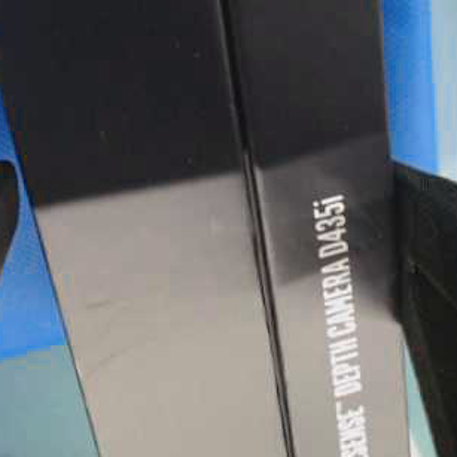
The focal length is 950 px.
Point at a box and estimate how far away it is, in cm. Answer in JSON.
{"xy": [148, 96], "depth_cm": 12.6}
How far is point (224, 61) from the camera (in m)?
0.125
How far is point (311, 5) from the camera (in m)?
0.123
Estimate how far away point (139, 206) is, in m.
0.133
